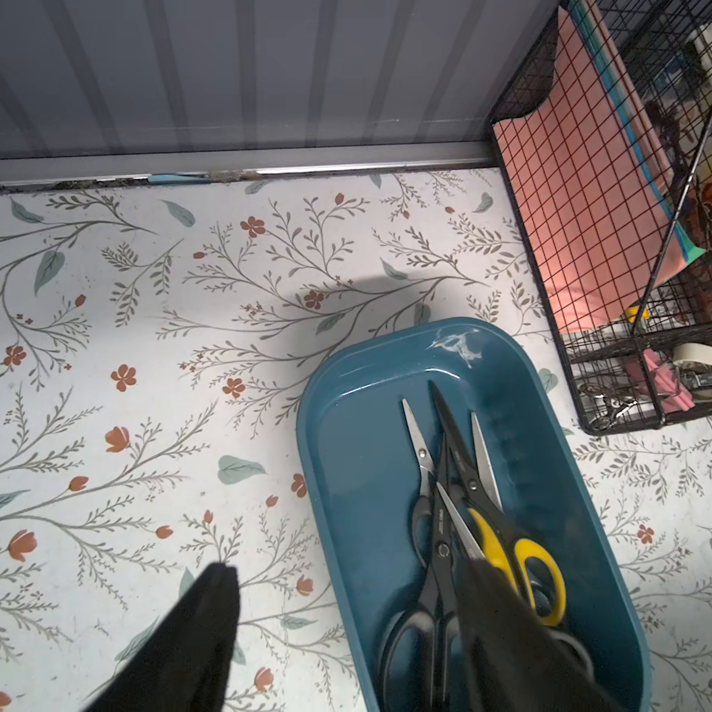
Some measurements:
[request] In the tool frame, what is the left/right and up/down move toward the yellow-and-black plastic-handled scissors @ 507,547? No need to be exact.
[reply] 11 cm right, 14 cm down
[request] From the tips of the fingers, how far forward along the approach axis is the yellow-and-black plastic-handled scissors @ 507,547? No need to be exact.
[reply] around 12 cm
